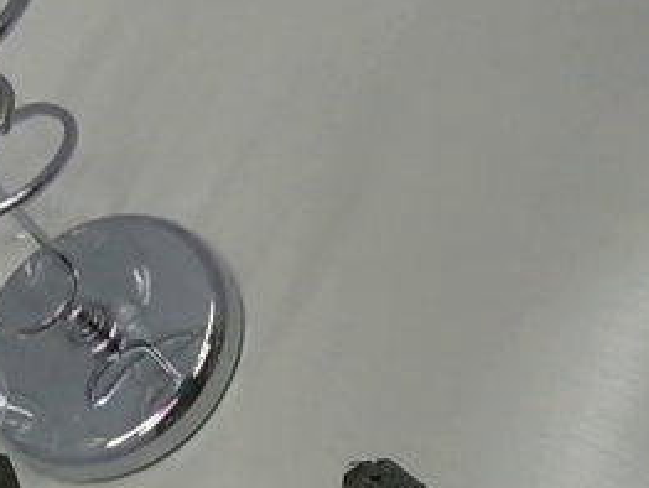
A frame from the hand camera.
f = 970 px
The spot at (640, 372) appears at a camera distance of 41.9 cm.
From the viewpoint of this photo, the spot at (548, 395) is 42.5 cm away.
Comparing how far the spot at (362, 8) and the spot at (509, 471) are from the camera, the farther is the spot at (362, 8).
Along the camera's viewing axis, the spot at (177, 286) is 48.5 cm out.
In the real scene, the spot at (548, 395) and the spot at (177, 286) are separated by 18.6 cm, point to point.
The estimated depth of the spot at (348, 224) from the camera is 50.1 cm.
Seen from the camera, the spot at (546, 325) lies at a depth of 44.2 cm.
